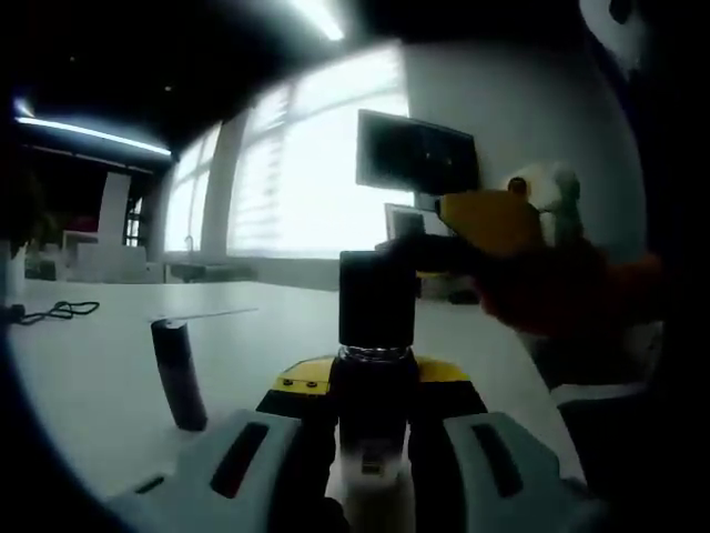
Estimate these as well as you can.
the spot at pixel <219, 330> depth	0.38 m
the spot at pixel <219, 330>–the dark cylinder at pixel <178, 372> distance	0.32 m
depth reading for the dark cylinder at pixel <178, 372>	0.11 m
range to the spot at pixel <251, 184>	1.81 m
